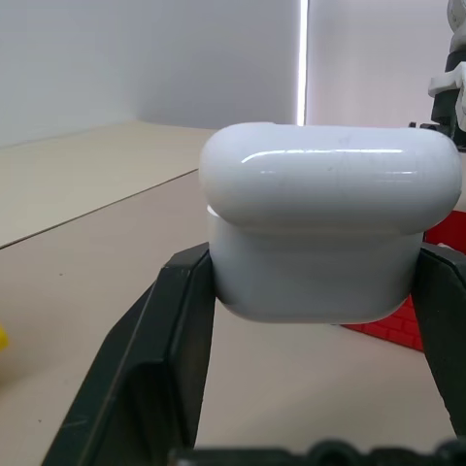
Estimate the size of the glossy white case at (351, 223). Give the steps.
Physical span ~ 4.6 cm
Endpoints: (210, 221), (433, 225)
Apparent span = sqrt((433 - 210)**2 + (225 - 221)**2) = 223 px
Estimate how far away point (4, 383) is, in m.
0.171
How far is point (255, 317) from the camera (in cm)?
9.3
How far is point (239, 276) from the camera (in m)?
0.087
